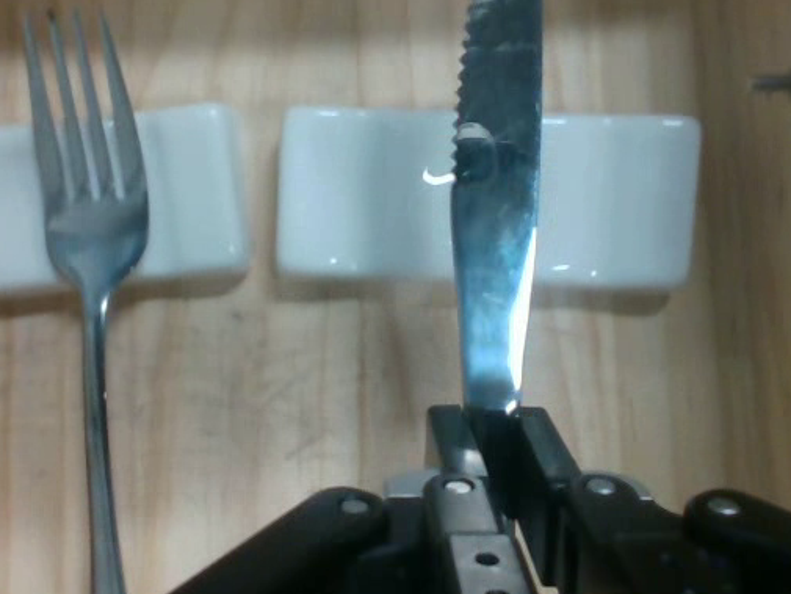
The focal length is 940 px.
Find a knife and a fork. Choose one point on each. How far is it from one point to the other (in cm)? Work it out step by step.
Knife: at (497, 138), depth ~ 17.3 cm
Fork: at (93, 196), depth ~ 25.2 cm
Gap across the image ~ 9.4 cm
Depth gap = 25.2 - 17.3 = 7.9 cm
Total distance = sqrt(gap across the image**2 + depth gap**2) = sqrt(9.4**2 + 7.9**2) = 12.3 cm
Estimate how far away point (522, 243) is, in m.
0.174
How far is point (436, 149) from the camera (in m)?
0.256
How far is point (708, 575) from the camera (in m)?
0.108
